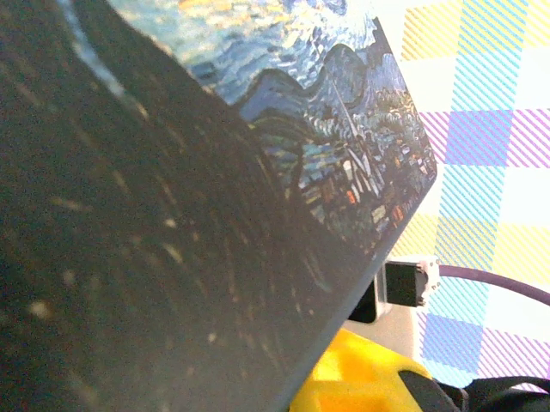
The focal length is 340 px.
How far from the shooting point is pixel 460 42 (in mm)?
540

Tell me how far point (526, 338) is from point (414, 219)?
0.247 metres

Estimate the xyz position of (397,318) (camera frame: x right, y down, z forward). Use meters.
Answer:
(0.070, 0.061, 0.184)

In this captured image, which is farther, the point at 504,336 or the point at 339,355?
the point at 504,336

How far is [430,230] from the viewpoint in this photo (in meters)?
0.585

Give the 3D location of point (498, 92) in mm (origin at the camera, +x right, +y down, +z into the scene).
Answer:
(355, -179, 519)

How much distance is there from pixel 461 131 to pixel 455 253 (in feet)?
0.668

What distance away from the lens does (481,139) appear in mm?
535

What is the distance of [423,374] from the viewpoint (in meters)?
0.061

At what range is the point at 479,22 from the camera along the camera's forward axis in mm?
524

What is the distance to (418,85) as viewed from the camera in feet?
1.896

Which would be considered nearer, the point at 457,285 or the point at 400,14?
the point at 400,14

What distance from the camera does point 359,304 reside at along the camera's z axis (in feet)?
0.619

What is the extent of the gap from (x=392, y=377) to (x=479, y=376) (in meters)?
0.653

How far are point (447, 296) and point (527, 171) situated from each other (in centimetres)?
23.7

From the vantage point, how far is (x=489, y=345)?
0.551 meters

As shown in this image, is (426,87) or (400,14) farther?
(426,87)
